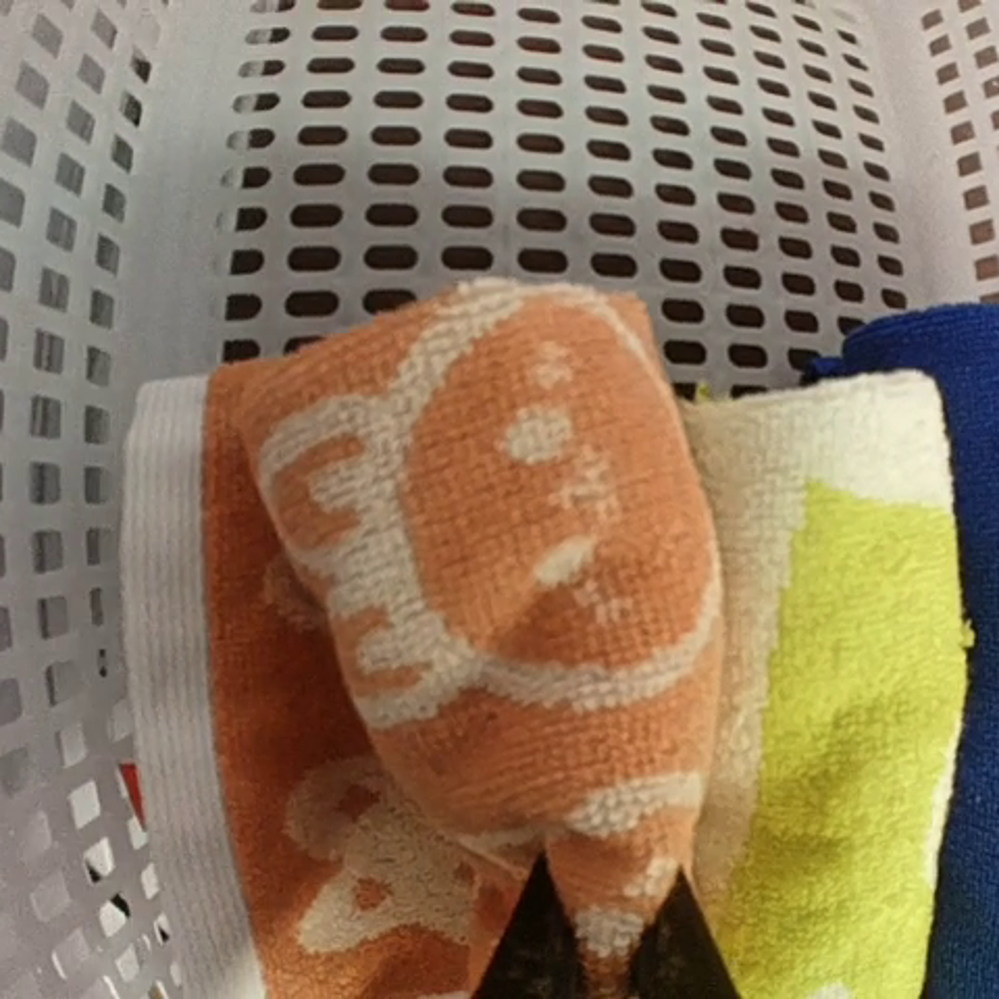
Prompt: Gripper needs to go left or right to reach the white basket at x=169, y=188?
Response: left

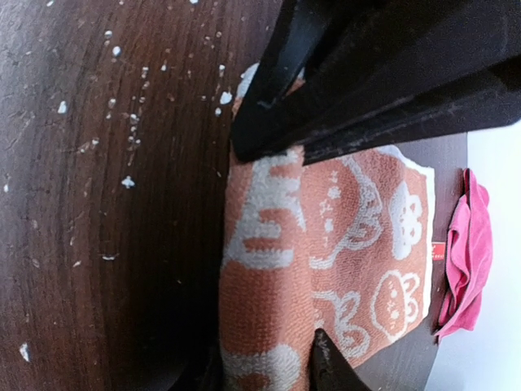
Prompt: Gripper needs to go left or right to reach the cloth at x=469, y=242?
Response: right

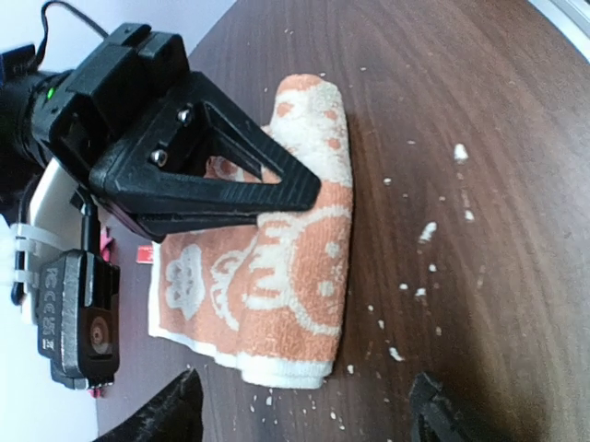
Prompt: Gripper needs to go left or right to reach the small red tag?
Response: left

